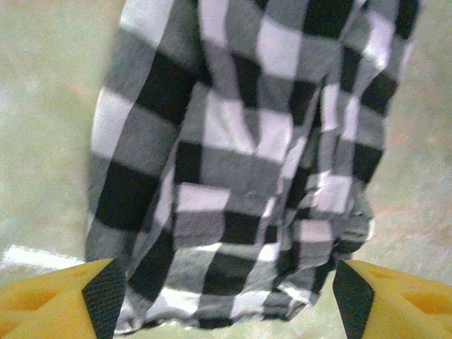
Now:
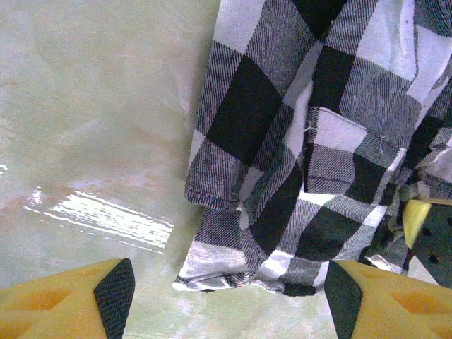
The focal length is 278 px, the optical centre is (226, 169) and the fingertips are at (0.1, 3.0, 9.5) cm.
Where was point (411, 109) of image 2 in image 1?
[268, 169]
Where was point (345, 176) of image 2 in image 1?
[213, 230]
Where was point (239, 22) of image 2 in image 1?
[107, 137]
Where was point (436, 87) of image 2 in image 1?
[292, 147]
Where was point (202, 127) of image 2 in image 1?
[91, 210]
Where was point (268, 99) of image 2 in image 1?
[141, 182]
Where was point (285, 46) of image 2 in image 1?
[150, 144]
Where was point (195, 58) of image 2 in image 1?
[83, 162]
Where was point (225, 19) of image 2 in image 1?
[97, 136]
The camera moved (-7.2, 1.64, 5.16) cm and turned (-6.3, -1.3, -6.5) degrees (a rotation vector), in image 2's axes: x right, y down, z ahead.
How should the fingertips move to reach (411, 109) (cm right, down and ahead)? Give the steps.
Same point in image 1: (268, 169)
Lens distortion: small
Corrected for the turn = (268, 169) rotated by (6.3, 1.3, 6.5) degrees = (276, 143)
Parallax in x = 276 - 411 = -135 px
Pixels from centre = 276 - 226 = 50 px
Depth = (focal length * move right - pixels from centre * move ahead) / parallax = (278 * (-7.2) - 50 * 5.16) / (-135) = (-2001.6 - 258) / (-135) = -2259.6 / (-135) = 16.7 cm
Right of the camera ≈ 11.3 cm
Down from the camera ≈ -3.7 cm
Offset = (right, down, depth) - fingertips = (11.3, -3.7, 16.7) - (0.1, 3.0, 9.5) = (11.2, -6.7, 7.2) cm
Between the fingers? no
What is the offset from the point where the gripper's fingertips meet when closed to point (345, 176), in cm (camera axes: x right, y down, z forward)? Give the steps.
Same point in image 1: (213, 230)
Lens distortion: small
Corrected for the turn = (213, 230) rotated by (6.3, 1.3, 6.5) degrees = (214, 197)
Parallax in x = 214 - 345 = -131 px
Pixels from centre = 214 - 226 = -12 px
Depth = (focal length * move right - pixels from centre * move ahead) / parallax = (278 * (-7.2) - (-12) * 5.16) / (-131) = (-2001.6 - (-61.92)) / (-131) = -1939.68 / (-131) = 14.8 cm
Right of the camera = (x - centre x) * depth / focal length = (345 - 226) * 14.8 / 278 = 6.3 cm
Down from the camera = (y - centre y) * depth / focal length = (176 - 169) * 14.8 / 278 = 0.4 cm
Offset = (right, down, depth) - fingertips = (6.3, 0.4, 14.8) - (0.1, 3.0, 9.5) = (6.2, -2.6, 5.3) cm
Between the fingers? no
